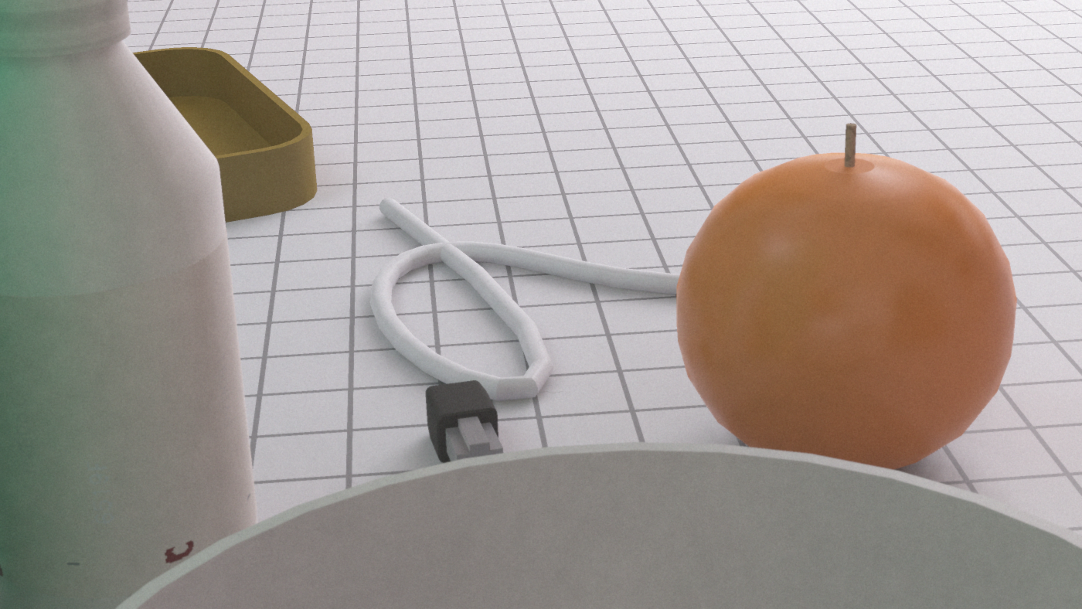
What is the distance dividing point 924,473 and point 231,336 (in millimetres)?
176

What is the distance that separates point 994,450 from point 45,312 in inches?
9.34

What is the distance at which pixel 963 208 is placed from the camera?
1.317ft

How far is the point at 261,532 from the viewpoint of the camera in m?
0.279

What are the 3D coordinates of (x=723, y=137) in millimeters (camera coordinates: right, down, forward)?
(72, -66, 678)

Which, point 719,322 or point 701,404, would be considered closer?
point 719,322

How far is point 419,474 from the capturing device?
295 mm

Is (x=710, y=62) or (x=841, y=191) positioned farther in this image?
(x=710, y=62)

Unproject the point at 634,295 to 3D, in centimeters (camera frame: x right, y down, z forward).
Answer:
(2.9, -0.3, 53.4)

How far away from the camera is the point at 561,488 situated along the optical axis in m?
0.302

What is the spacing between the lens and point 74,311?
0.330 m

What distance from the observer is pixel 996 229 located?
576mm

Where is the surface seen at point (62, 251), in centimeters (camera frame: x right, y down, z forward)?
(-9.1, -1.0, 32.6)

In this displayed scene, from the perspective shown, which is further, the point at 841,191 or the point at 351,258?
the point at 351,258

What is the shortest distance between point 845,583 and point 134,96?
16.4cm

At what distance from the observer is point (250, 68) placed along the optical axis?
796 millimetres

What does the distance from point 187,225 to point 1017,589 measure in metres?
0.171

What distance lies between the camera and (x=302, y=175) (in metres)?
0.617

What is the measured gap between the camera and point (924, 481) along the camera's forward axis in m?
0.288

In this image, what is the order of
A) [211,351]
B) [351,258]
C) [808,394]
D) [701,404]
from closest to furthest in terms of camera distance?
[211,351] < [808,394] < [701,404] < [351,258]

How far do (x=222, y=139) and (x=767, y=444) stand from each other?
34.7cm

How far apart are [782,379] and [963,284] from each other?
4.6 cm

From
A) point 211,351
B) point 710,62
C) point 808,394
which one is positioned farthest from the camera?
point 710,62
